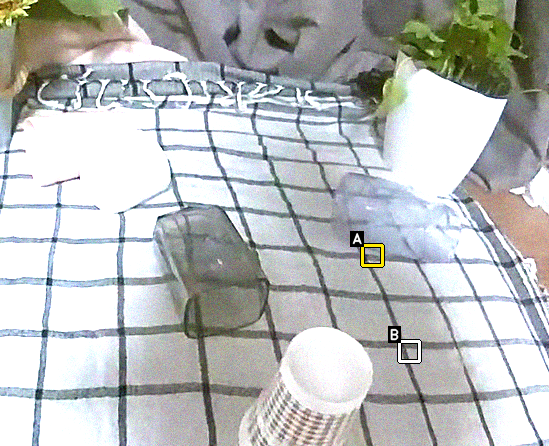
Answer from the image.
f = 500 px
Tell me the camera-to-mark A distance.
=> Estimated at 19.2 inches.
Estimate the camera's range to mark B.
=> Its depth is about 15.9 inches.
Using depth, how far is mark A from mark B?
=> Estimated: 4.4 inches.
